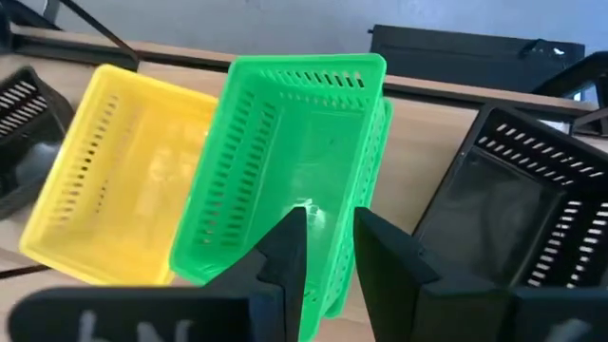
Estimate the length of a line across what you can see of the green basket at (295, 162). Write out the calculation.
True size ~ 12.1 cm
Opposite edges: (200, 161), (368, 205)
Size in pixels = sqrt((368 - 200)**2 + (205 - 161)**2) = 174 px
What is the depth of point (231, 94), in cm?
22.0
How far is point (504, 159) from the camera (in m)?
0.261
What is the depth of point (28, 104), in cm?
34.4
